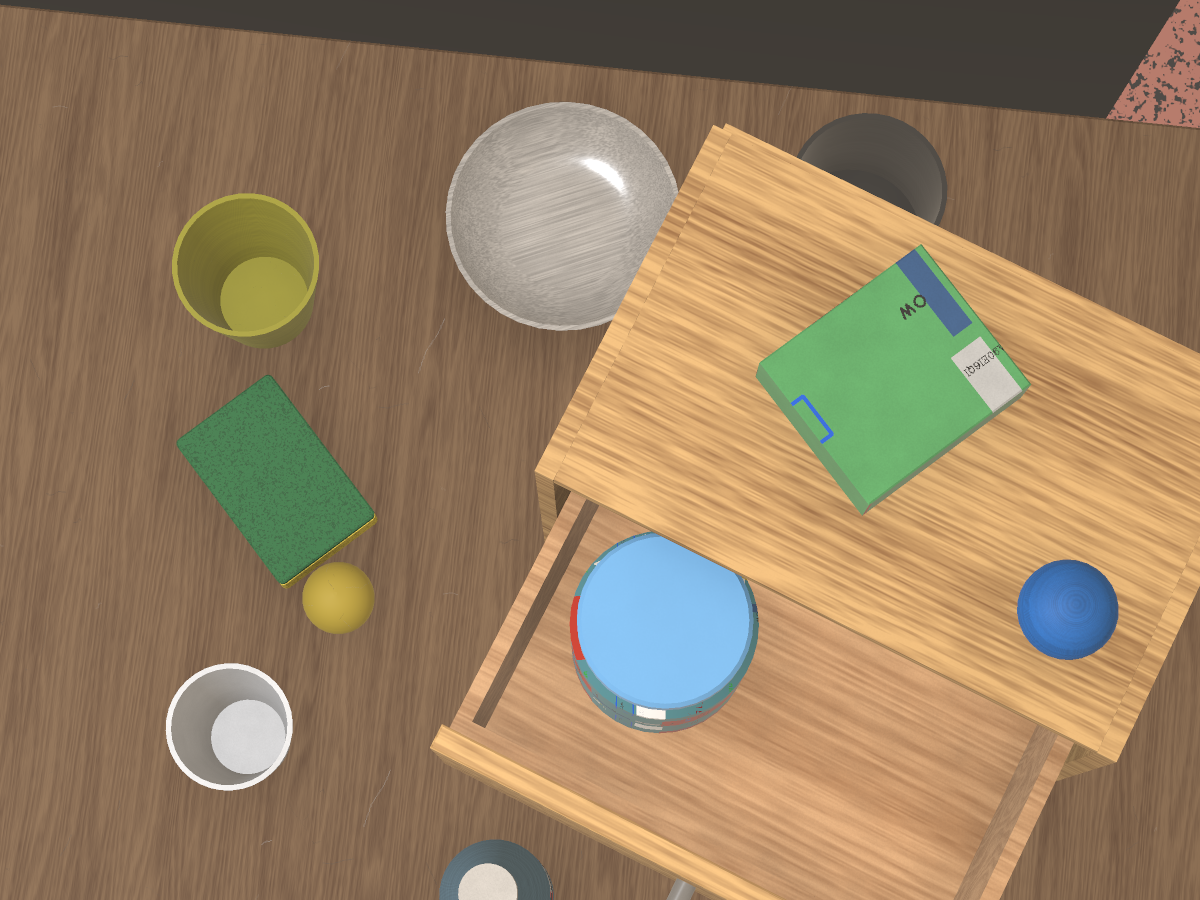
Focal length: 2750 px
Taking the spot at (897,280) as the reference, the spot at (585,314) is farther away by 1.4 feet.
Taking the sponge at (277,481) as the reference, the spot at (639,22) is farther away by 2.3 feet.
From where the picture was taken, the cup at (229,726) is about 5.4 feet away.
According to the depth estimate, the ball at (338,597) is 5.3 feet from the camera.
